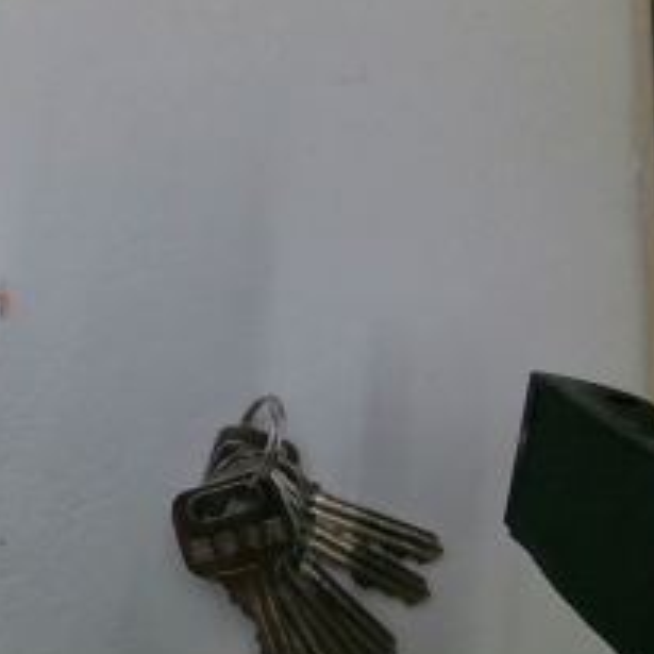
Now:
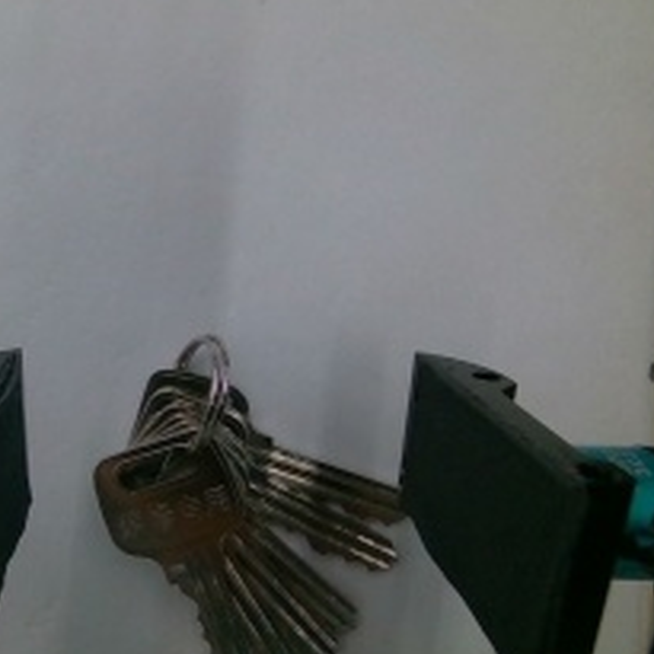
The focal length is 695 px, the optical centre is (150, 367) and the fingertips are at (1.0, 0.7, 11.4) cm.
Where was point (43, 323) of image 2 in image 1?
[133, 388]
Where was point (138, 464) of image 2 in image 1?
[209, 497]
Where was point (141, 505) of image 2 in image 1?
[211, 533]
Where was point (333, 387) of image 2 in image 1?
[371, 446]
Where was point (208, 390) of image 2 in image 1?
[267, 440]
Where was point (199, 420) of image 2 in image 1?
[258, 462]
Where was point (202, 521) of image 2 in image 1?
[260, 549]
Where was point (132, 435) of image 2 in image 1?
[205, 476]
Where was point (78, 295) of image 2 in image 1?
[163, 366]
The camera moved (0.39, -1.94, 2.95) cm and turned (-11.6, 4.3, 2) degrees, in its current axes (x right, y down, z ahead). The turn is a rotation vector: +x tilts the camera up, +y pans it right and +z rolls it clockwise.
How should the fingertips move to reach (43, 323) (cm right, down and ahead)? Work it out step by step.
In image 1: (133, 388)
Lens distortion: small
Without the rotation = (133, 388) rotated by (11.6, -4.3, -2) degrees = (78, 247)
Shift in y = 247 - 323 = -76 px
Pixels from centre = 247 - 367 = -120 px
Depth = (focal length · move down - pixels from centre · move ahead) / shift = (695 · (-1.94) - (-120) · 2.95) / (-76) = (-1348.3 - (-354)) / (-76) = -994.3 / (-76) = 13.1 cm
Right of the camera = (x - centre x) · depth / focal length = (43 - 150) · 13.1 / 695 = -2.0 cm
Down from the camera = (y - centre y) · depth / focal length = (323 - 367) · 13.1 / 695 = -0.8 cm
Offset = (right, down, depth) - fingertips = (-2.0, -0.8, 13.1) - (1.0, 0.7, 11.4) = (-3.0, -1.5, 1.7) cm
Would closing now pinch that exact spot? no
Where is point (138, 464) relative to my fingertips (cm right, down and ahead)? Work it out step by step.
In image 1: (209, 497)
Lens distortion: small
Without the rotation = (209, 497) rotated by (11.6, -4.3, -2) degrees = (158, 353)
Shift in y = 353 - 464 = -111 px
Pixels from centre = 353 - 367 = -14 px
Depth = (focal length · move down - pixels from centre · move ahead) / shift = (695 · (-1.94) - (-14) · 2.95) / (-111) = (-1348.3 - (-41.3)) / (-111) = -1307 / (-111) = 11.8 cm
Right of the camera = (x - centre x) · depth / focal length = (138 - 150) · 11.8 / 695 = -0.2 cm
Down from the camera = (y - centre y) · depth / focal length = (464 - 367) · 11.8 / 695 = 1.6 cm
Offset = (right, down, depth) - fingertips = (-0.2, 1.6, 11.8) - (1.0, 0.7, 11.4) = (-1.2, 0.9, 0.4) cm
Would closing now pinch that exact spot? yes
